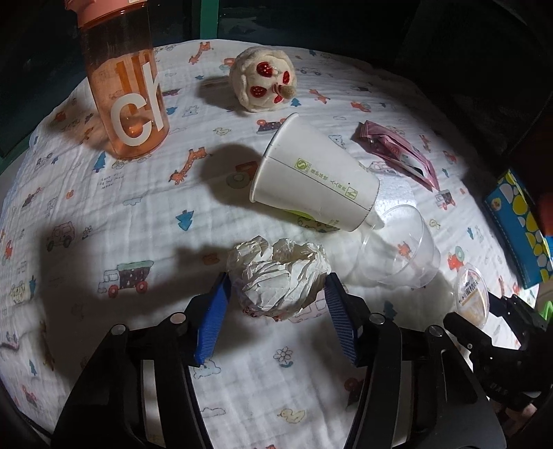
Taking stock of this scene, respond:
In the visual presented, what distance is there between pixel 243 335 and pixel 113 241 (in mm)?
133

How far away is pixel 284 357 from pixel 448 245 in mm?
219

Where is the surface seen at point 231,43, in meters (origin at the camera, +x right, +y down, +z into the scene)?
(-0.086, -0.331, 0.281)

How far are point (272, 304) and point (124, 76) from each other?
20.7 centimetres

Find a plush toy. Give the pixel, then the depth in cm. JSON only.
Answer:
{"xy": [264, 83], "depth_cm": 20.2}

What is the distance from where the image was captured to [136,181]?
0.571 feet

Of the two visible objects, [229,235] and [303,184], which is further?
[229,235]

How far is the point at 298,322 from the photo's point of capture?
13.8 centimetres

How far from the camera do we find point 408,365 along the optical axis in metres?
0.125

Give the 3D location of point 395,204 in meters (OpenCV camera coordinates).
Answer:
(0.109, -0.017, 0.177)

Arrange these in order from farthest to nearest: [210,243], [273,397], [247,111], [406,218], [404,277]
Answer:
[247,111], [406,218], [210,243], [404,277], [273,397]

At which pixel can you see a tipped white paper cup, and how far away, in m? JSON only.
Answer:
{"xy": [316, 180], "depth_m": 0.139}

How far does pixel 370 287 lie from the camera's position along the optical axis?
15.8 cm

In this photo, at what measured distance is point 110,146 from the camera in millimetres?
189

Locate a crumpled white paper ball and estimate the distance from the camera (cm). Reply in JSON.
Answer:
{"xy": [278, 278], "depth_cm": 10.0}

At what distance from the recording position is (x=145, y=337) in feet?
0.204

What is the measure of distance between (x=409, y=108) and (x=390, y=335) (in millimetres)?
499

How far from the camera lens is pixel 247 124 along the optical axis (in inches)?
9.18

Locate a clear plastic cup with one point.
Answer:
(401, 252)

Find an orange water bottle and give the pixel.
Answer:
(124, 86)

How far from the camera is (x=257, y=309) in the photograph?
99 mm

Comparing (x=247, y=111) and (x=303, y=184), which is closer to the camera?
(x=303, y=184)
